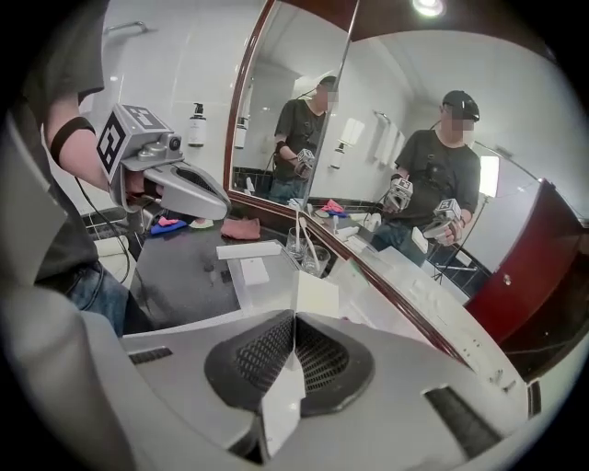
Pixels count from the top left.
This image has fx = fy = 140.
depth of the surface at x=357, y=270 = 12 in.
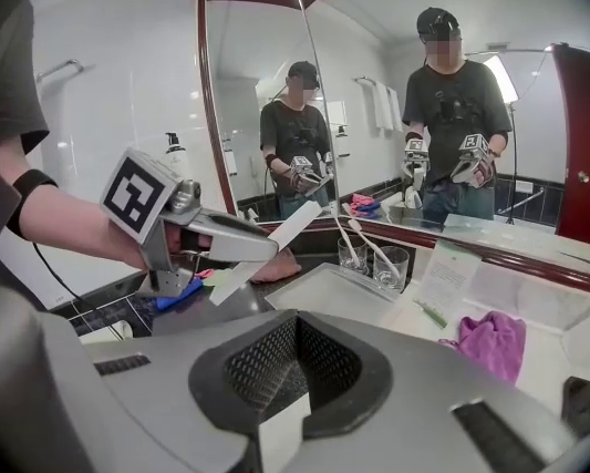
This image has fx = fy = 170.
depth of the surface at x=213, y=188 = 21 in.
